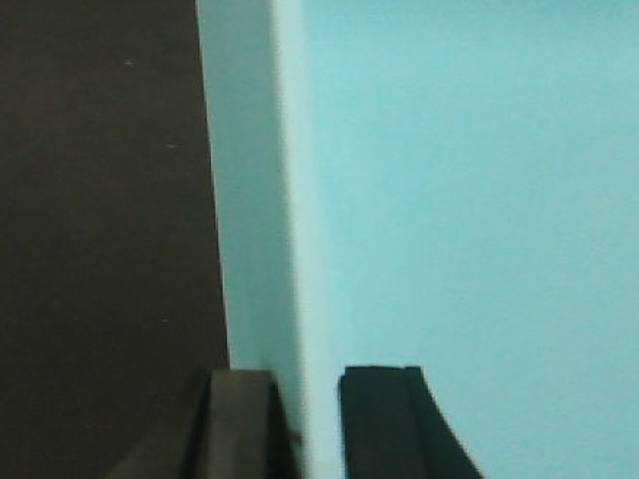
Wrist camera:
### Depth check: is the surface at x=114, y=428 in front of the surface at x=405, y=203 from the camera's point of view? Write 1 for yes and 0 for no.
0

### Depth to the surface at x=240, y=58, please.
The surface at x=240, y=58 lies at roughly 0.156 meters from the camera.

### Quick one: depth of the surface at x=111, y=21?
The range from the camera to the surface at x=111, y=21 is 0.764 meters.

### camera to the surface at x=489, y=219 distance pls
The distance from the camera to the surface at x=489, y=219 comes out to 0.222 meters.

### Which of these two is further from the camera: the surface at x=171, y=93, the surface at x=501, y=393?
Of the surface at x=171, y=93 and the surface at x=501, y=393, the camera is farther from the surface at x=171, y=93.

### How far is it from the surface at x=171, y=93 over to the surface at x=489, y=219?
Measured in 3D, the distance from the surface at x=171, y=93 to the surface at x=489, y=219 is 0.540 meters.

